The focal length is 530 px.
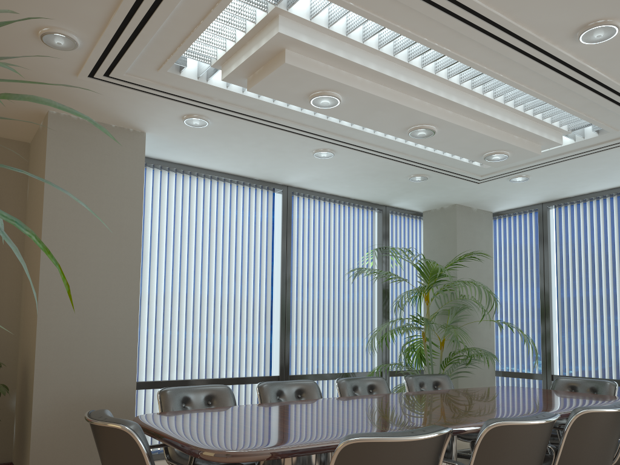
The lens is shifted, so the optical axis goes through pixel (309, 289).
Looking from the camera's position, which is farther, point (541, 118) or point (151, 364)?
point (151, 364)

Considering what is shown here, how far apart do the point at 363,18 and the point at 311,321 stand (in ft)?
13.4

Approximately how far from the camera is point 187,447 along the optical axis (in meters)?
2.52

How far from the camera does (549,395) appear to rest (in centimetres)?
472

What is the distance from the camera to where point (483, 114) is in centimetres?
403

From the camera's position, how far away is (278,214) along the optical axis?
6.42 m

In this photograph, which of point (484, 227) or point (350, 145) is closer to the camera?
point (350, 145)

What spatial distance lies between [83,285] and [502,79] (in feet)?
11.7

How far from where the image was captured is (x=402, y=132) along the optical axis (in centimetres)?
419

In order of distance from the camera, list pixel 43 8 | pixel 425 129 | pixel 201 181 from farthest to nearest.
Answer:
pixel 201 181 > pixel 425 129 > pixel 43 8

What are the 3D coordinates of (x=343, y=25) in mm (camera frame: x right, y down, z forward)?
(200, -1572, 3178)

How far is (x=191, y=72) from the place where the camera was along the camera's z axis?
3.72m

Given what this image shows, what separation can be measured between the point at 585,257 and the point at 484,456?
497cm

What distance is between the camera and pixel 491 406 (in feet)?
13.0

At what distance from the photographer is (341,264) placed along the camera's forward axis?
6.95m

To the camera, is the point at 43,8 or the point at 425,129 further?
the point at 425,129

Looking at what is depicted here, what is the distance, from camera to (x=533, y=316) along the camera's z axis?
7.28m

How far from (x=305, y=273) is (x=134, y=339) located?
2.57 metres

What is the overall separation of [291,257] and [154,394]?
2296mm

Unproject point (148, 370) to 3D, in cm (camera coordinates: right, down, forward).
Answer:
(-164, 82, 540)

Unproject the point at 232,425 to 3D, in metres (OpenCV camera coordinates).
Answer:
(-0.43, 0.77, 3.00)

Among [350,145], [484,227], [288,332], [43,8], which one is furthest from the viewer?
[484,227]

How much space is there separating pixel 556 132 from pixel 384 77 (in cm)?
199
